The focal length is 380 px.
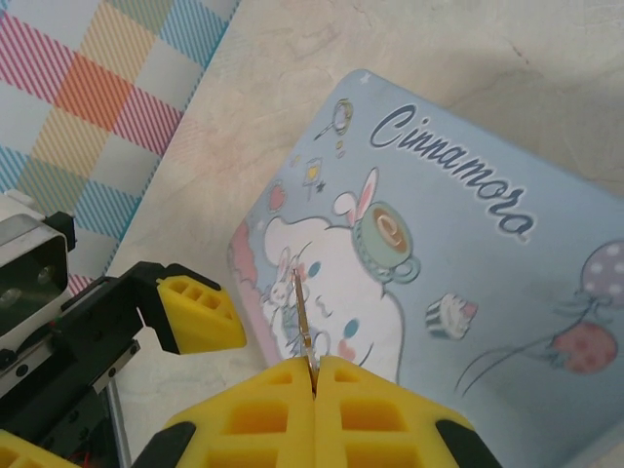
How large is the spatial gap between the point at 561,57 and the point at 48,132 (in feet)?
2.201

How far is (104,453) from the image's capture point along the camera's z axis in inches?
16.31

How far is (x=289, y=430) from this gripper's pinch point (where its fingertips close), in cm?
3.2

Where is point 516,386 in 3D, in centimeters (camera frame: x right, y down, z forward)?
(5.4, 3.9, 9.8)

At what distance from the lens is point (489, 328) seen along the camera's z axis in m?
0.107

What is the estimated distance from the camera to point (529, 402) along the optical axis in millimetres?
95

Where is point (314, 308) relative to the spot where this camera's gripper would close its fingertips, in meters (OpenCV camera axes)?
(0.001, -0.004, 0.068)

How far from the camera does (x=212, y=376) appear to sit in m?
0.329

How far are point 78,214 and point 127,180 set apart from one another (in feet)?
0.323

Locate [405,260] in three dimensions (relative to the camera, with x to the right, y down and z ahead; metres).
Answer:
(0.034, 0.009, 0.135)

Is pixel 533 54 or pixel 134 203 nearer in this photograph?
pixel 533 54

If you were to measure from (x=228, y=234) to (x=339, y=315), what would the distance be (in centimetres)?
25.8

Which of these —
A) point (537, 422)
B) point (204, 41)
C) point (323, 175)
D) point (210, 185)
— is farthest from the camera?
point (204, 41)

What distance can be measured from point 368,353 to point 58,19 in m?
0.669

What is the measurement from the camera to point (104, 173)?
2.156ft

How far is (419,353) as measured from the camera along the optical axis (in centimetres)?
12.1

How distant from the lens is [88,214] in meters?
0.667

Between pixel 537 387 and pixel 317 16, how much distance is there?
413 mm

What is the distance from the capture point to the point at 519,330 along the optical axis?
102mm

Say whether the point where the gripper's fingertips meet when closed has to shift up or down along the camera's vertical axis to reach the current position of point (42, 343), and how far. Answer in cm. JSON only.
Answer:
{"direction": "down", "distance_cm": 2.2}

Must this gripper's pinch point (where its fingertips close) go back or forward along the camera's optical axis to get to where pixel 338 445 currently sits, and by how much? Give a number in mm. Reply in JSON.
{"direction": "back", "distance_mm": 36}

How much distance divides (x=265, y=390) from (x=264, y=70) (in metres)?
0.443

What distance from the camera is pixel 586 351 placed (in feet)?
0.294

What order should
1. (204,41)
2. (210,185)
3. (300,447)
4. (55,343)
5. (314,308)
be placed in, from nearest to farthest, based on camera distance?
(300,447) → (314,308) → (55,343) → (210,185) → (204,41)

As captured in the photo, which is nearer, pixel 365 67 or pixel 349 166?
pixel 349 166

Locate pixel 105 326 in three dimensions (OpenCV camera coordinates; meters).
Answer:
(-0.120, 0.054, 0.226)

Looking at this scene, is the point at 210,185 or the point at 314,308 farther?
the point at 210,185
